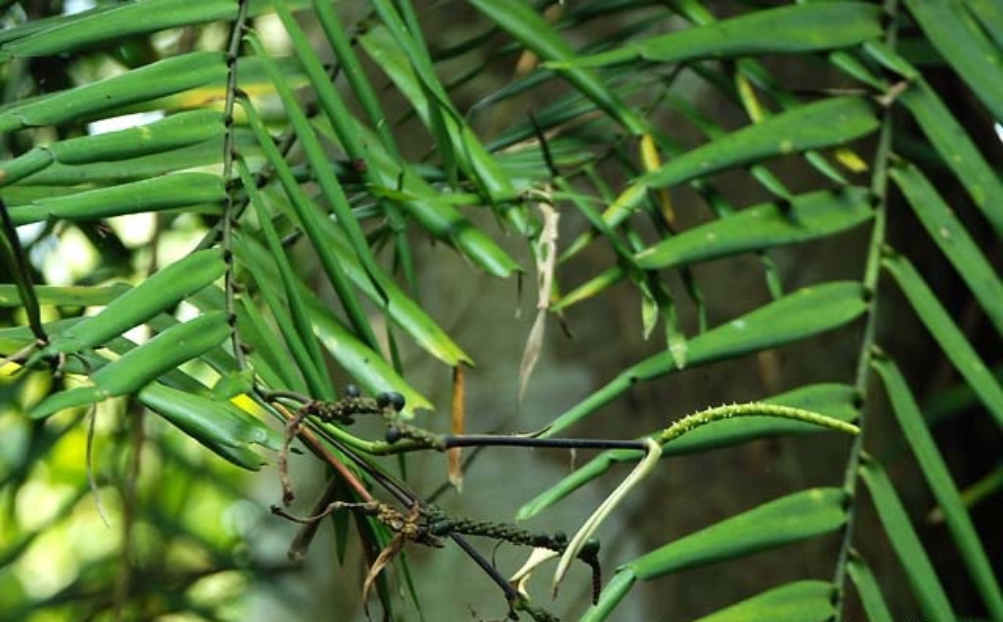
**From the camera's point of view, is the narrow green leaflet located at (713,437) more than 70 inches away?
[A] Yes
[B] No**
B

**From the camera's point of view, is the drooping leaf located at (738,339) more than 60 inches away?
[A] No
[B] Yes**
A

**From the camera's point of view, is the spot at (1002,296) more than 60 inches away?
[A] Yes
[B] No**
B

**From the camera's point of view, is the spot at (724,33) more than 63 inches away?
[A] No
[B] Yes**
A

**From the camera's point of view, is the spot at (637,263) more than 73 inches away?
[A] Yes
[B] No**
B

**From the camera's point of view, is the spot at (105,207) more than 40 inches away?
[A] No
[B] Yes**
A

